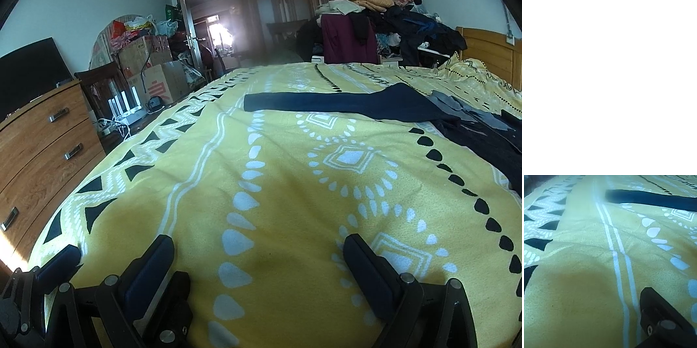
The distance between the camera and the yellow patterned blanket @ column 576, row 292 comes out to 116 millimetres.
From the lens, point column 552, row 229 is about 236 millimetres away.
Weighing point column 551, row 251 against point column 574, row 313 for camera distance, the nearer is point column 574, row 313.
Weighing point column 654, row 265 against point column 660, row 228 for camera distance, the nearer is point column 654, row 265.
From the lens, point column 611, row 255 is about 154 millimetres away.
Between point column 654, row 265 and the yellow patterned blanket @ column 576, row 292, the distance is 70 millimetres.
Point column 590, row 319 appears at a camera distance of 102 millimetres.
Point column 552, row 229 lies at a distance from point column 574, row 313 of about 163 millimetres.
